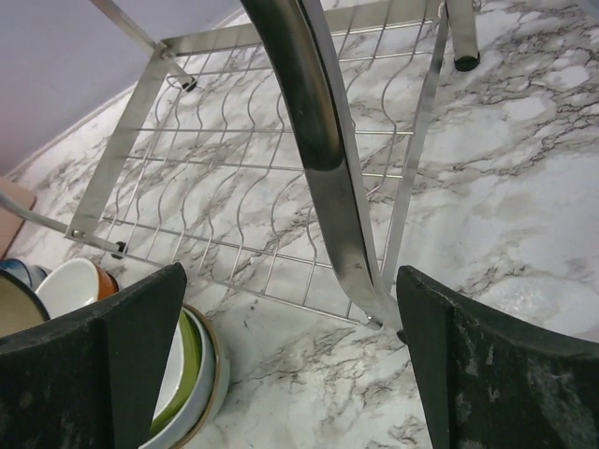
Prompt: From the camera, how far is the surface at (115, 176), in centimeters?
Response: 45.7

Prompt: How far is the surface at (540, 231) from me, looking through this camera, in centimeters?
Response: 27.7

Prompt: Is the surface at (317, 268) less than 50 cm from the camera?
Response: Yes.

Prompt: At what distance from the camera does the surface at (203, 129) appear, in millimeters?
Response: 494

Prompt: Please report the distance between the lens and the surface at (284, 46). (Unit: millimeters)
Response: 100

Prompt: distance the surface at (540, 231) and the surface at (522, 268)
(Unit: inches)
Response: 1.3

